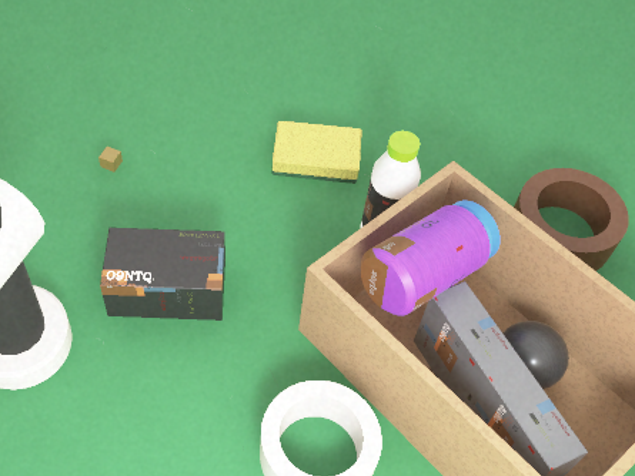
| line length the ball at <540, 351> to the surface at <521, 251> | 4.0 inches |
| camera range to the ball at <540, 351> | 31.8 inches |
| depth of the box at <495, 381> | 29.7 inches |
| viewer distance to the surface at <308, 251> | 36.6 inches |
| the surface at <550, 348> camera distance | 31.9 inches |
| the surface at <521, 251> camera distance | 33.4 inches |
| distance from camera to the surface at <497, 265> | 35.0 inches |
